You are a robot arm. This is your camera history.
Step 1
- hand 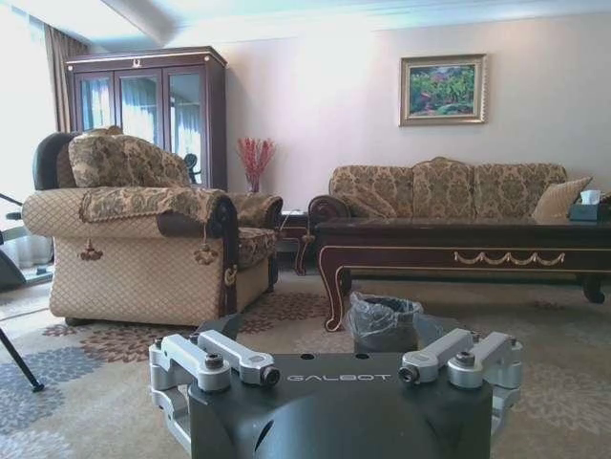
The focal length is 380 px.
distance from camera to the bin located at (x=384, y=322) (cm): 116
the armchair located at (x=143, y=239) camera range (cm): 168
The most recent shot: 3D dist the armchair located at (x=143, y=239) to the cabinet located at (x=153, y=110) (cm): 243
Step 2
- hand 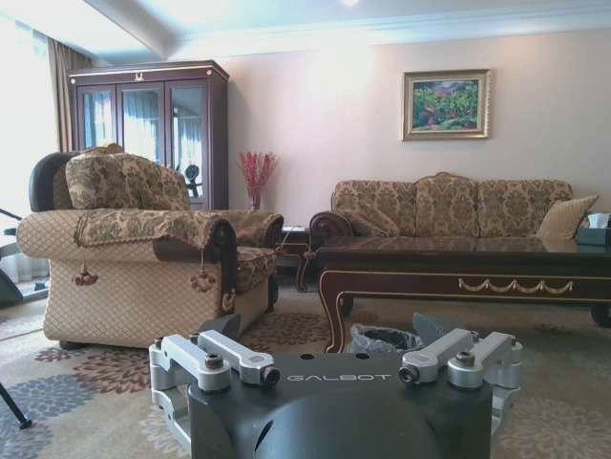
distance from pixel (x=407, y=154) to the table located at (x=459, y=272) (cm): 224
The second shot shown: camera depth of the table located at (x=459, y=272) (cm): 159
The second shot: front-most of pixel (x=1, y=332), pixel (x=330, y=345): pixel (x=330, y=345)
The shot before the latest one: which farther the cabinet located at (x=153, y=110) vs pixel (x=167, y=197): cabinet located at (x=153, y=110)
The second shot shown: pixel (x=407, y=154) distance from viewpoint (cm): 360
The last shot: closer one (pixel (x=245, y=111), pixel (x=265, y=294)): pixel (x=265, y=294)
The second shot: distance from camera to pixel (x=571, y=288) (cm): 152
